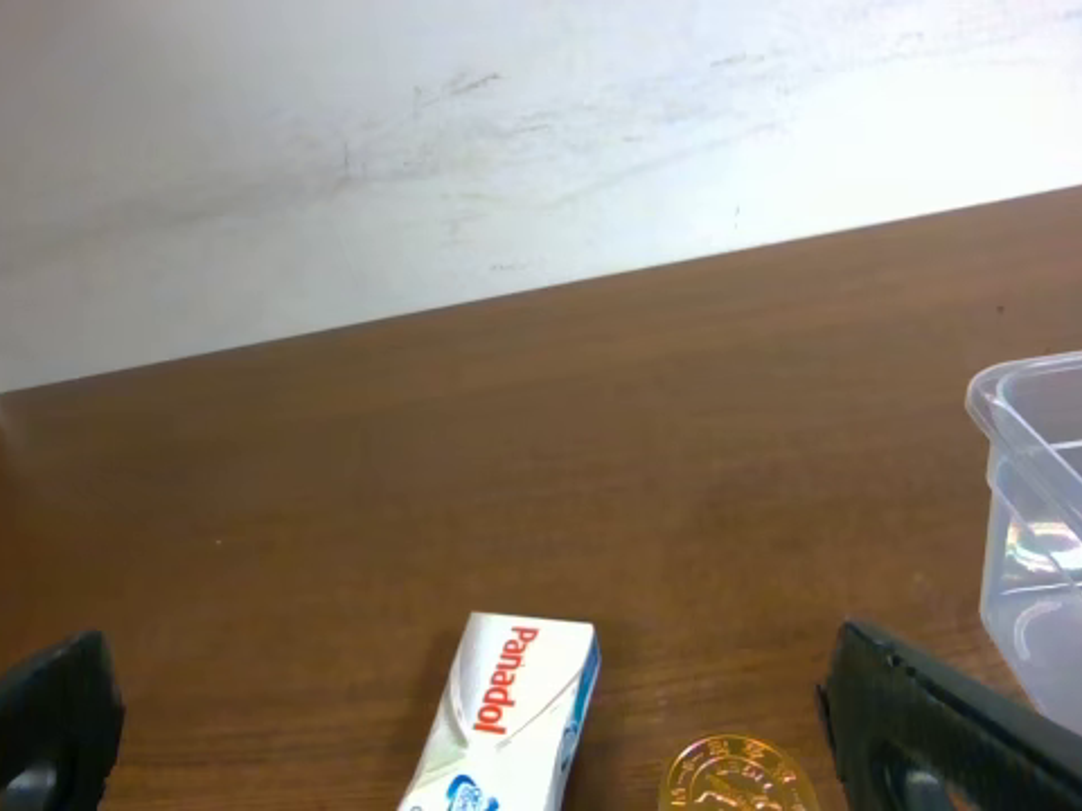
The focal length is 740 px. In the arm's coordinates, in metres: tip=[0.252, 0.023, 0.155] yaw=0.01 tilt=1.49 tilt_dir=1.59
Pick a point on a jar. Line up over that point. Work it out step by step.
Jar: pixel (738, 776)
Where the gripper would land: below the picture
Error right in the picture ≈ 0.045 m
Error up in the picture ≈ 0.050 m
Picture right, in the arm's axes = (cos(yaw), sin(yaw)) = (cos(0.01), sin(0.01)) = (1.000, 0.010)
Picture up, in the arm's axes = (-sin(yaw), cos(yaw)) = (-0.010, 1.000)
Move = error right × picture right + error up × picture up = 0.045 × (1.000, 0.010) + 0.050 × (-0.010, 1.000) = (0.044, 0.050) m
Goal = tip + move = (0.252, 0.023) + (0.044, 0.050) = (0.296, 0.073) m
Length of the move = √(0.044² + 0.050²) = 0.067 m
Lined up before moving (within 0.02 m)? 0.067 ≥ 0.02, so no
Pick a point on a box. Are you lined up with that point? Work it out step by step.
Box: pixel (506, 719)
Where the gripper would land: below the picture
Error right in the picture ≈ -0.019 m
Error up in the picture ≈ 0.090 m
Picture right, in the arm's axes = (cos(yaw), sin(yaw)) = (cos(0.01), sin(0.01)) = (1.000, 0.010)
Picture up, in the arm's axes = (-sin(yaw), cos(yaw)) = (-0.010, 1.000)
Move = error right × picture right + error up × picture up = -0.019 × (1.000, 0.010) + 0.090 × (-0.010, 1.000) = (-0.020, 0.090) m
Goal = tip + move = (0.252, 0.023) + (-0.020, 0.090) = (0.232, 0.113) m
Length of the move = √((-0.020)² + 0.090²) = 0.092 m
Lined up (within 0.02 m)? 0.092 ≥ 0.02, so no
